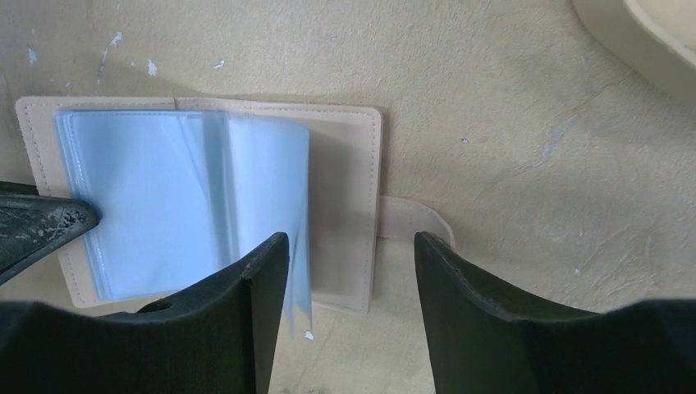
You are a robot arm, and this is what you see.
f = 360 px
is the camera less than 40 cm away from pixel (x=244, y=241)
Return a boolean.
True
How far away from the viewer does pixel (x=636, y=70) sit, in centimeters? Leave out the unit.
12.8
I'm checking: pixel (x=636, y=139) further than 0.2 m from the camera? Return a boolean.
False
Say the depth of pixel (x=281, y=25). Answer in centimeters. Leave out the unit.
15.3
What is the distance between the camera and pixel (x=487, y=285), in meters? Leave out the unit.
0.089
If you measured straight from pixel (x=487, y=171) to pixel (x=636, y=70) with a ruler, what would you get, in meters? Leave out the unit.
0.062
